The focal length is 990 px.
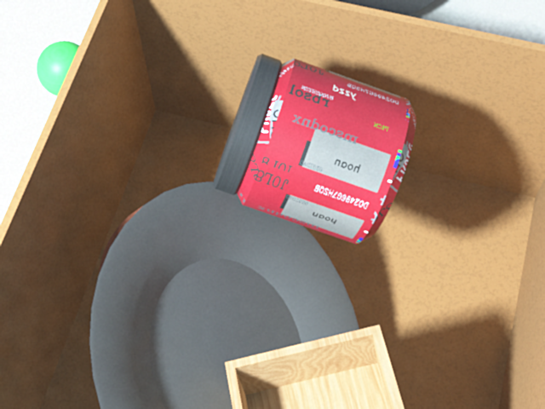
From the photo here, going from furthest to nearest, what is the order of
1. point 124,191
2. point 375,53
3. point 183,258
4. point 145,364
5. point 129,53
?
point 124,191 > point 129,53 > point 375,53 > point 183,258 > point 145,364

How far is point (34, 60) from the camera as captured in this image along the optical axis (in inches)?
30.79

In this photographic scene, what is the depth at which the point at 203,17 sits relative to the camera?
0.635m

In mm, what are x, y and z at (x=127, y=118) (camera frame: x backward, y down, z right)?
(-690, -60, -101)

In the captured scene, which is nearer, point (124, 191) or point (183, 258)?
point (183, 258)

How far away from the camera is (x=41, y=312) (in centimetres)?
60.9

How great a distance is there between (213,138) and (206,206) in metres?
0.180

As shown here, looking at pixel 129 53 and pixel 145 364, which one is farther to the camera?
pixel 129 53

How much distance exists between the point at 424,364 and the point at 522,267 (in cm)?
10.2

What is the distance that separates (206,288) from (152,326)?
0.151ft

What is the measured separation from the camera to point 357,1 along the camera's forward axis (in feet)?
2.599

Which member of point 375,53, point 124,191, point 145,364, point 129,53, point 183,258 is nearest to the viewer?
point 145,364

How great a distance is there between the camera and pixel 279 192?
1.763 feet

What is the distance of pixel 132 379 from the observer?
506mm

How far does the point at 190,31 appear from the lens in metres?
0.653

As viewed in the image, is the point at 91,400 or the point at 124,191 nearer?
the point at 91,400

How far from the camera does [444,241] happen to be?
703 mm

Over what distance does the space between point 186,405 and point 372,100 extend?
19.3 centimetres

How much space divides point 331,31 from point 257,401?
22.9 centimetres

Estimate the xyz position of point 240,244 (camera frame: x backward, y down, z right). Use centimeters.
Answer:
(-58.8, 2.4, -1.9)

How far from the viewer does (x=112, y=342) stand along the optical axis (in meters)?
0.502

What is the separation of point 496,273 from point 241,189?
0.231 meters

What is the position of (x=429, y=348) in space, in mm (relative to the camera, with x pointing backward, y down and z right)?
(-668, 97, 106)
